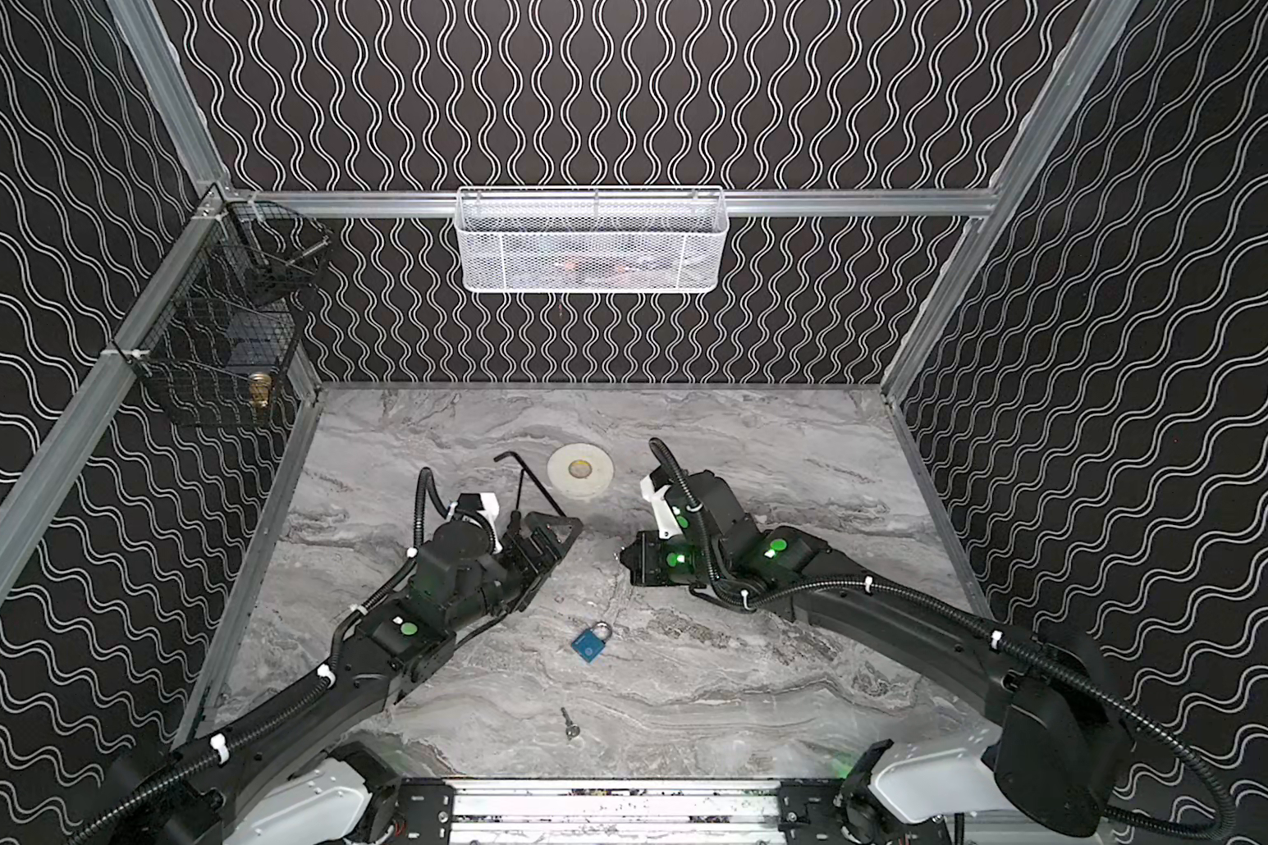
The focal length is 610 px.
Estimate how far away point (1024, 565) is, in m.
0.896
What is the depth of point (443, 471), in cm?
109.7
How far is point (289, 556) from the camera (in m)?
0.990
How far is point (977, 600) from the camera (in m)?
0.996
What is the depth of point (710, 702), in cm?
85.0
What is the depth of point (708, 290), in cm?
92.9
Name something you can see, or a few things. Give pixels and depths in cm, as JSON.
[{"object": "large blue padlock", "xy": [592, 641], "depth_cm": 88.3}, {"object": "black wire basket", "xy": [221, 349], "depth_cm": 95.2}, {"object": "white wire basket", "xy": [621, 242], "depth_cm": 61.7}, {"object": "black hex key", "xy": [510, 454], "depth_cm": 111.6}, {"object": "white tape roll", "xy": [581, 472], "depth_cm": 109.1}, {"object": "aluminium base rail", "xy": [491, 817], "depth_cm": 76.9}]
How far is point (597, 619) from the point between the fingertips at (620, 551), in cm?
15.5
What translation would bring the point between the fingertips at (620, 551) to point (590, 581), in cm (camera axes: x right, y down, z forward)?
-3.6, 6.9, 13.9
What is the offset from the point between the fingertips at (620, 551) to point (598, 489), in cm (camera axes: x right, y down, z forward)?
-1.9, -6.9, 23.4
